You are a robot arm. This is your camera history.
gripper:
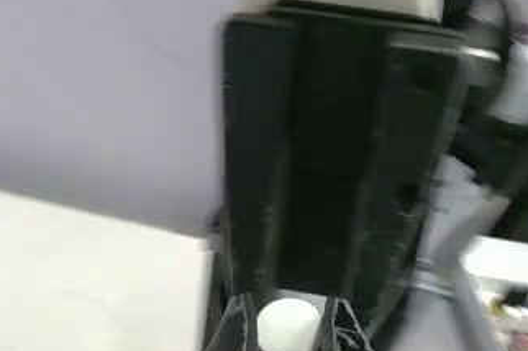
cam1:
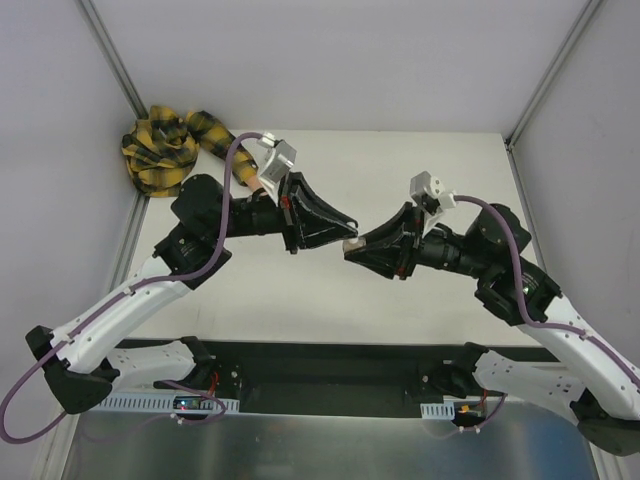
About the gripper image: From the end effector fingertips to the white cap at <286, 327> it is 0.9 cm.
